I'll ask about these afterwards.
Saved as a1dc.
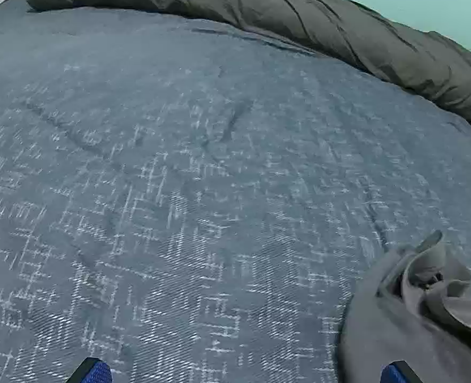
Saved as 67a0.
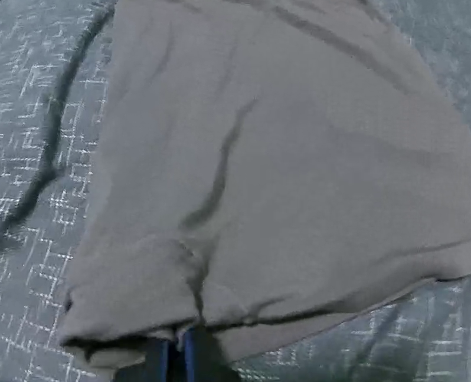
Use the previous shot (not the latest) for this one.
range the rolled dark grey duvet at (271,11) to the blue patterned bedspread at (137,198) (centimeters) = 73.0
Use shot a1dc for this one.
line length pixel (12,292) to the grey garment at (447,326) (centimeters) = 24.5
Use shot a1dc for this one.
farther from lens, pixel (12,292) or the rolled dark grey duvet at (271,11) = rolled dark grey duvet at (271,11)
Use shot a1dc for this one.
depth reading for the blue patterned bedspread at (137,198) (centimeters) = 20.2
